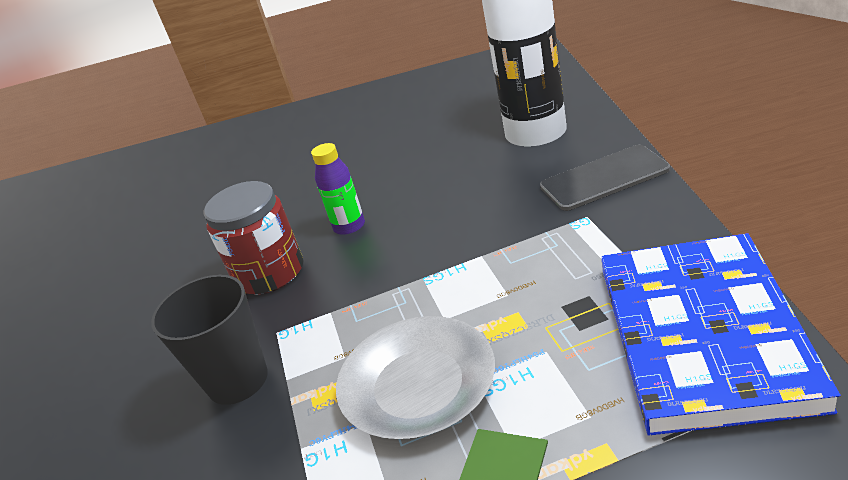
Prompt: What's the length of the vector from the cup at (217, 349) to the plate at (415, 377)? Measure in millimeters.
Response: Approx. 188 mm.

Prompt: What's the length of the vector from the jar at (253, 236) to the bottle at (337, 190)? Measure in millimeters.
Response: Approx. 129 mm.

Prompt: What's the length of the vector from the spot at (812, 257) to the spot at (59, 313)? Measure in millimeters.
Response: Approx. 1818 mm.

Prompt: What's the length of the vector from the spot at (414, 4) to the spot at (187, 47)? Measure in millimeters.
Response: Approx. 2049 mm.

